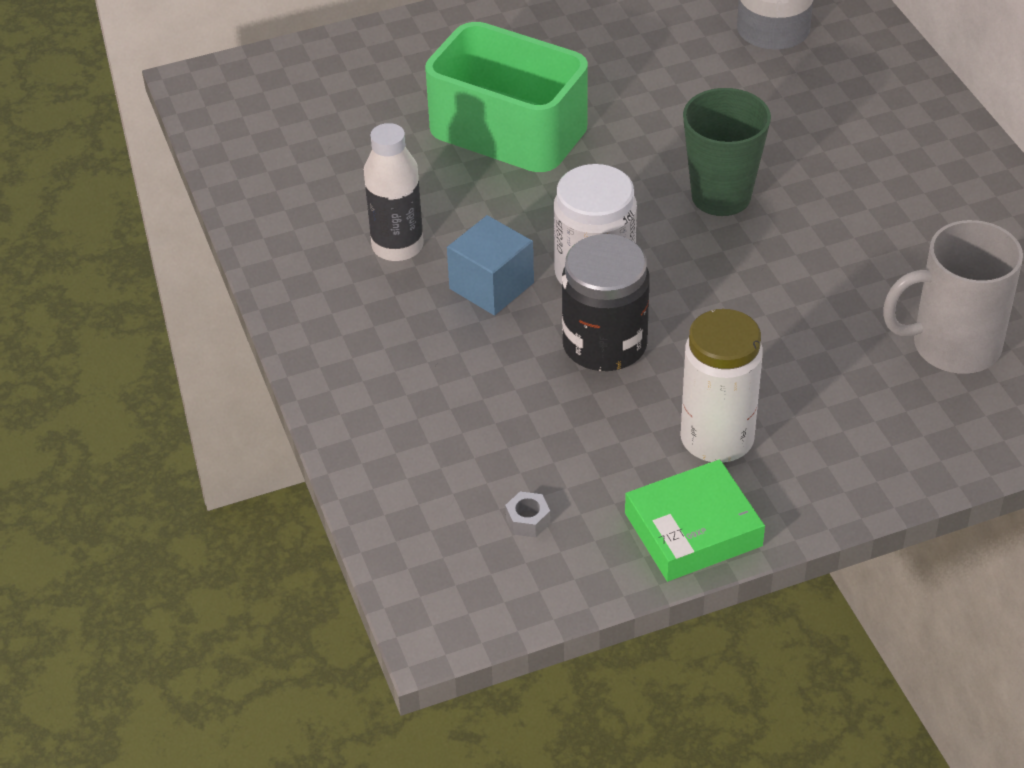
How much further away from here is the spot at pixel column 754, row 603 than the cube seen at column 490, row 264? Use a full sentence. The depth of the spot at pixel column 754, row 603 exceeds that of the cube seen at column 490, row 264 by 0.96 m.
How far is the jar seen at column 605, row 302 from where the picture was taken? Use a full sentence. By my estimate, the jar seen at column 605, row 302 is 1.67 m from the camera.
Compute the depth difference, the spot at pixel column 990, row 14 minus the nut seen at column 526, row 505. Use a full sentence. The offset in depth of the spot at pixel column 990, row 14 relative to the nut seen at column 526, row 505 is 0.28 m.
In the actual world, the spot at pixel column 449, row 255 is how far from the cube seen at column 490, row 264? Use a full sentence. The estimated distance from the cube seen at column 490, row 264 to the spot at pixel column 449, row 255 is 0.04 m.
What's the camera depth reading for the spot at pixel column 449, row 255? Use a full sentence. From where the picture was taken, the spot at pixel column 449, row 255 is about 1.78 m away.
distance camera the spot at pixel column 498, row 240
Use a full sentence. Seen from the camera, the spot at pixel column 498, row 240 lies at a depth of 1.77 m.
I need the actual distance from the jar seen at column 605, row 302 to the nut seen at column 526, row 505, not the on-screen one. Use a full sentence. The jar seen at column 605, row 302 and the nut seen at column 526, row 505 sit about 0.19 m from each other.
